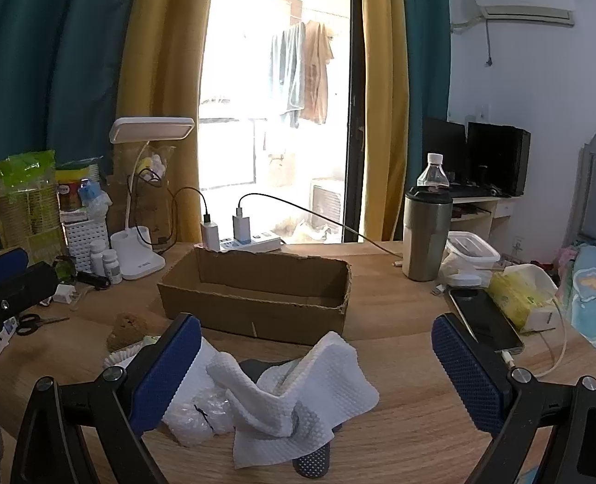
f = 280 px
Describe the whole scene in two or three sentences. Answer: A cluttered wood-grain table stands in front of a bright glass door framed by yellow and teal curtains. On it are an open cardboard box, a crumpled white cloth, a white desk lamp, a steel tumbler and a phone plugged into a cable. Black gripper parts with blue pads reach in from both sides, and laundry hangs outside the door.
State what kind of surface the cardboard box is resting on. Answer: A wood-grain tabletop
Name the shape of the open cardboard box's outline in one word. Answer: Rectangular
Let me know the depth of the crumpled white cloth at pixel (301, 392). (in centimeters) A rough figure will do. Digits only. Answer: 22
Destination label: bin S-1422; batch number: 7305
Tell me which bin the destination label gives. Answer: The destination label gives bin S-1422.
